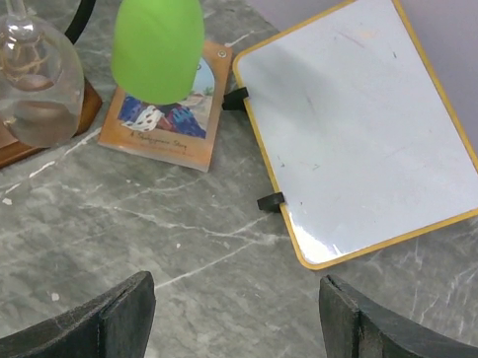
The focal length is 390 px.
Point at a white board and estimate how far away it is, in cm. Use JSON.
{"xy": [374, 168], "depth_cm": 42.9}
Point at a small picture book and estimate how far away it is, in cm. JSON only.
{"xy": [175, 133], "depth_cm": 46.4}
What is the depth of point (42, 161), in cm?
41.6
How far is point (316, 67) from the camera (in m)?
0.468
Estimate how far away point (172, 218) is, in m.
0.435
